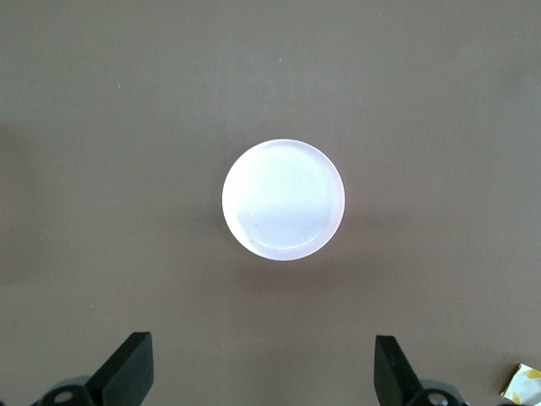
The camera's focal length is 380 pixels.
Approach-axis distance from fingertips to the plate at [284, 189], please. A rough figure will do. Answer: The plate at [284, 189]: 43 cm.
